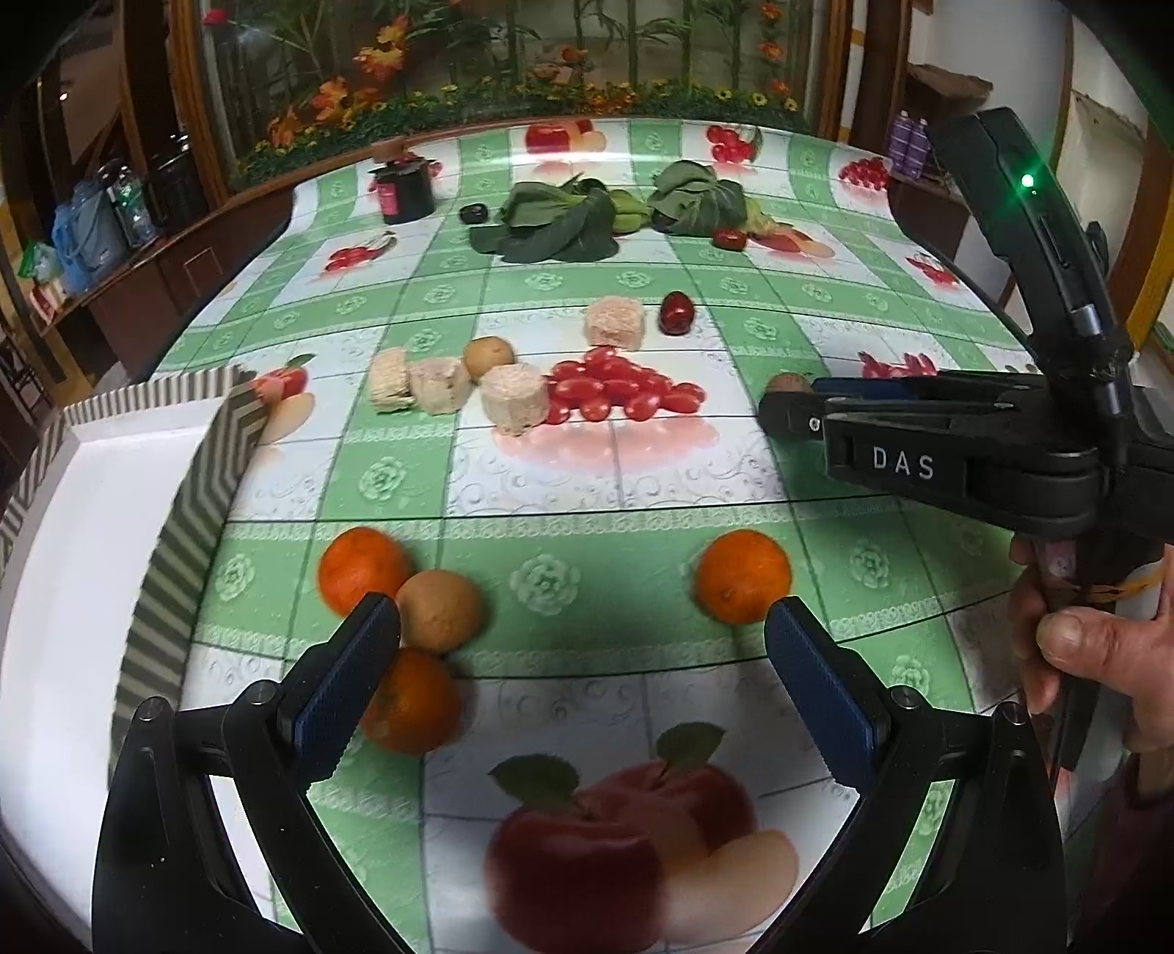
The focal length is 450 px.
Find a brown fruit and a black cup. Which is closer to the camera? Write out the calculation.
Brown fruit: pixel (487, 357), depth ≈ 19.5 cm
Black cup: pixel (404, 191), depth ≈ 34.7 cm
Depths: 19.5 < 34.7
Closer: brown fruit
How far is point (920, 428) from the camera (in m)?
0.086
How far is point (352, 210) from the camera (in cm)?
41.9
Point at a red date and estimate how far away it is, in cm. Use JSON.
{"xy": [675, 312], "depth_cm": 22.3}
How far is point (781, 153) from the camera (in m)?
0.400
